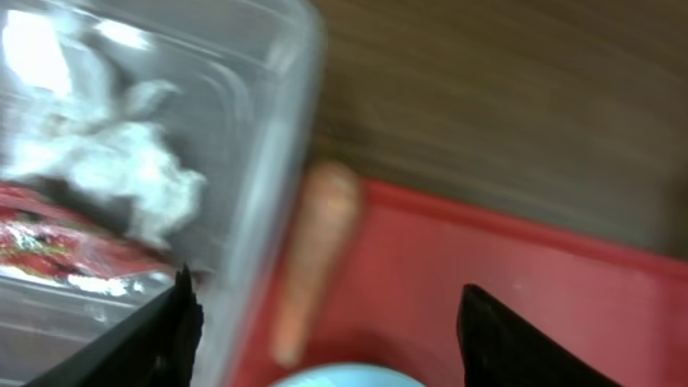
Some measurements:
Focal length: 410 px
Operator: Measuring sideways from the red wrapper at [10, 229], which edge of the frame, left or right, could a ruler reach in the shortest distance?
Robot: left
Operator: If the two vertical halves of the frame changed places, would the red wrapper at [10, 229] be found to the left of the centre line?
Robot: no
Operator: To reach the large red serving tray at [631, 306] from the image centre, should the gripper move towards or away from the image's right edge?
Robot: towards
